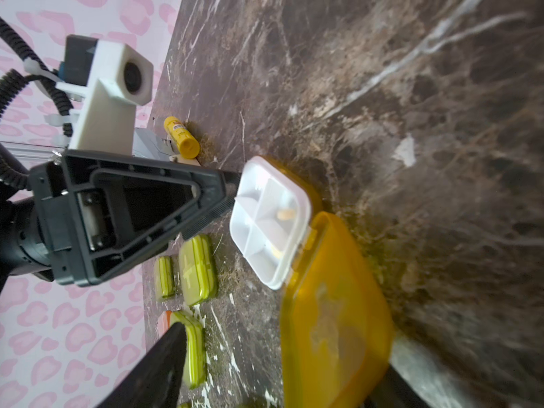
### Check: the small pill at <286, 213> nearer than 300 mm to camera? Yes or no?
yes

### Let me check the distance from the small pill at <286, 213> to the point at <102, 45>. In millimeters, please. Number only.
156

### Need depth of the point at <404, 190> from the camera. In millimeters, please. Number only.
98

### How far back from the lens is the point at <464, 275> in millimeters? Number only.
83

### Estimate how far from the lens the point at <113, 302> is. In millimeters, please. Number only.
712

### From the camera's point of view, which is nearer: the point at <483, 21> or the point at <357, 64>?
point at <483, 21>

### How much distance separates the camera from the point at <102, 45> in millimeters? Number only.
142

